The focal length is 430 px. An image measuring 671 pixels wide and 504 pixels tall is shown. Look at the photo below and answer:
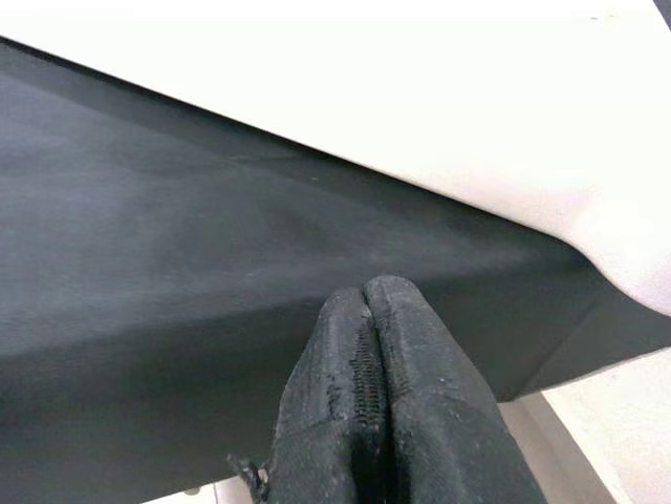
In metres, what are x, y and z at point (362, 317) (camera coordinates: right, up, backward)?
(0.004, -0.011, -0.073)

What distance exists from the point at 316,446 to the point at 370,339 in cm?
2.1

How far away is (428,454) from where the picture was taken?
0.05 m

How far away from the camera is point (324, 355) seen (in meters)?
0.06

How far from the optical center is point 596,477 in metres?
0.73

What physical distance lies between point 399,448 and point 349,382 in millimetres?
11

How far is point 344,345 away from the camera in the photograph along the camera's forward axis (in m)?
0.07

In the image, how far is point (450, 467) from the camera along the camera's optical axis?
47 millimetres

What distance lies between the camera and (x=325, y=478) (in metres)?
0.05

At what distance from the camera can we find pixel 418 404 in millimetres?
55

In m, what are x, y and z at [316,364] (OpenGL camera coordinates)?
(-0.003, -0.017, -0.064)

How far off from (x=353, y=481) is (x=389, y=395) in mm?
13

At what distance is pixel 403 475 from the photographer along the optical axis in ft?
0.17

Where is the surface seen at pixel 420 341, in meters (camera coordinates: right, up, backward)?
(0.012, -0.014, -0.064)

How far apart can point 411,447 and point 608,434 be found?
83.3 cm

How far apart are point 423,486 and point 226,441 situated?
0.10 metres

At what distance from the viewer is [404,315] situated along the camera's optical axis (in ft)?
0.23
